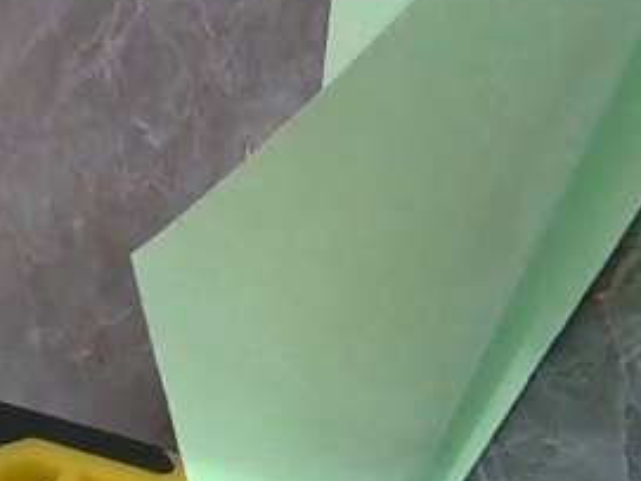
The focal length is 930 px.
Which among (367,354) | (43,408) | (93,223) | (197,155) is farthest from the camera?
(43,408)

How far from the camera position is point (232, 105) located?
168 mm

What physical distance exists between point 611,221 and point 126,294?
0.389 feet

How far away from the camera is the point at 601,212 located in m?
0.11

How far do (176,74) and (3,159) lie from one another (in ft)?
0.30

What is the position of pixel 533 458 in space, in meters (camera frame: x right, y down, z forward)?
(0.027, 0.028, 0.119)

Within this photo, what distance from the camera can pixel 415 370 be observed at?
114 mm

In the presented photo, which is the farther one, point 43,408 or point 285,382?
point 43,408

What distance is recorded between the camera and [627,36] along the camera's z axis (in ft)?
0.32

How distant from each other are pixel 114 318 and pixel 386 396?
10.4 cm

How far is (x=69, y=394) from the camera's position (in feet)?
0.73

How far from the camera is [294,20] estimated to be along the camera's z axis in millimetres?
155

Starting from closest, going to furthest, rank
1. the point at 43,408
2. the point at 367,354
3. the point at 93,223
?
1. the point at 367,354
2. the point at 93,223
3. the point at 43,408

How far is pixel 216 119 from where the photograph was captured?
6.79 inches

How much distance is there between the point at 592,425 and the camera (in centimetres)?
11.2

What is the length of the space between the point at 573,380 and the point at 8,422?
98 mm

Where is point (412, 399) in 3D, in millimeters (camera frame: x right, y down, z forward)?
(11, 20, 116)

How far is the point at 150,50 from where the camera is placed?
0.19 metres

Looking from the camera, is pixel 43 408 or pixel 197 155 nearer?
pixel 197 155

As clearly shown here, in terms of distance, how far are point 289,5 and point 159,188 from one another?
5.1 cm

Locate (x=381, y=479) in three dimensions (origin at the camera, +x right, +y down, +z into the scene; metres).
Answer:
(0.008, 0.032, 0.122)

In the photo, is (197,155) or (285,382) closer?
(285,382)

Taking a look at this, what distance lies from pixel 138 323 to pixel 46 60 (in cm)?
7.8
